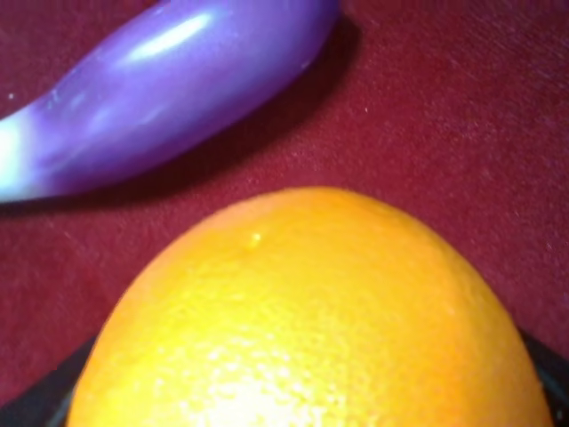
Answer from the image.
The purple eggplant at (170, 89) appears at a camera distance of 184 millimeters.
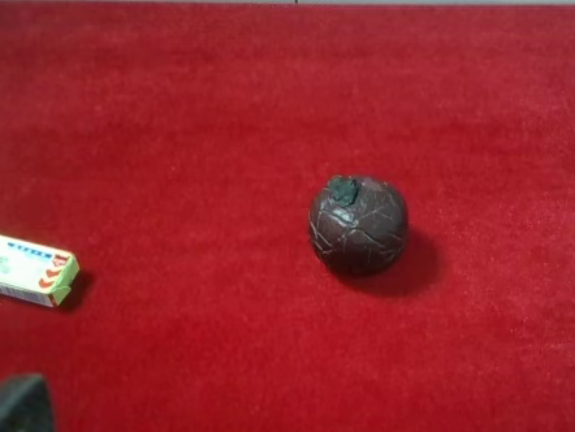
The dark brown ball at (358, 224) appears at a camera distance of 433 millimeters.
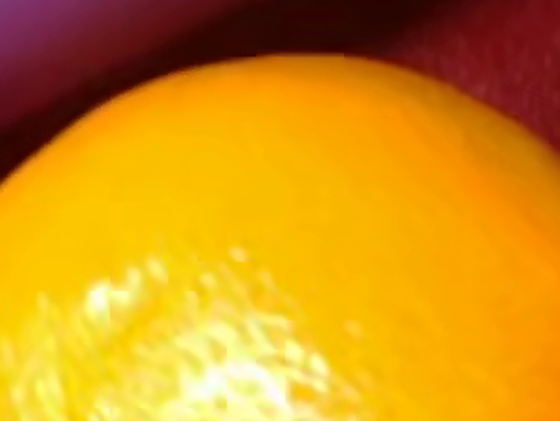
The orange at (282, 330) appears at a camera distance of 76 millimeters.
